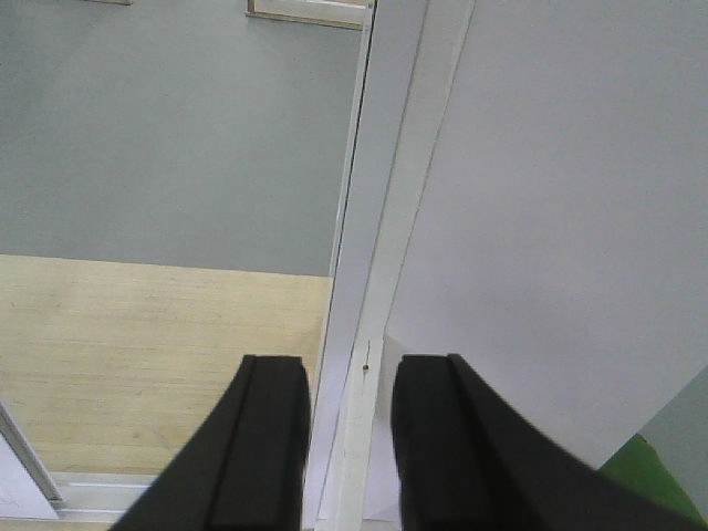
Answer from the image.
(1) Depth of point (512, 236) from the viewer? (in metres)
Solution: 0.507 m
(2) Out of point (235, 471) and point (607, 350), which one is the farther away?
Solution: Point (607, 350)
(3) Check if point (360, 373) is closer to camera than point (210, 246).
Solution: Yes
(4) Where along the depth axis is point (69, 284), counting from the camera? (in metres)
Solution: 1.300 m
